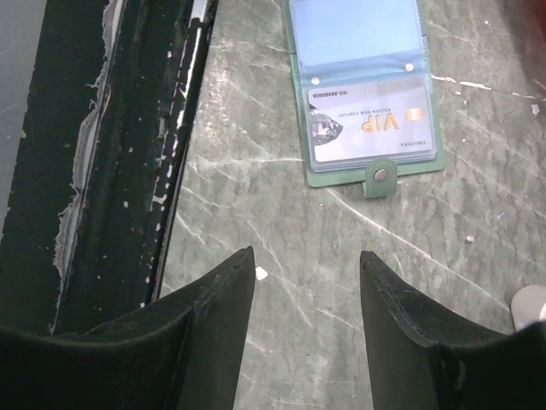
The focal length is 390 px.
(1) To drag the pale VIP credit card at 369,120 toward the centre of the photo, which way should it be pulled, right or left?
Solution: left
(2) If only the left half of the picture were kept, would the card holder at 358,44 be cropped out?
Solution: yes
